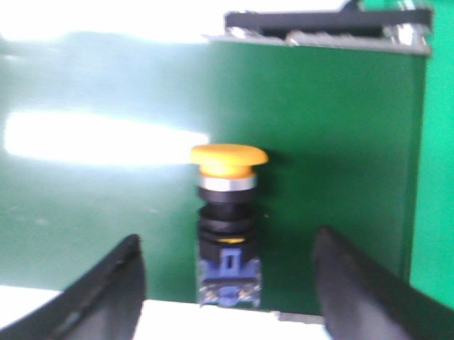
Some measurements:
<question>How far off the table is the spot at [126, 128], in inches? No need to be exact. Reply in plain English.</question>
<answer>Measured up from the table, the spot at [126, 128] is at 0 in.</answer>
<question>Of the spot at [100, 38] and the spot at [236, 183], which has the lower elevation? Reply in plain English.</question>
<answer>The one that's lower is the spot at [100, 38].</answer>
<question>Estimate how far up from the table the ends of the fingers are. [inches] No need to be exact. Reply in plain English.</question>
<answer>To bring its tips level with the table, the hand must descend 3 in.</answer>
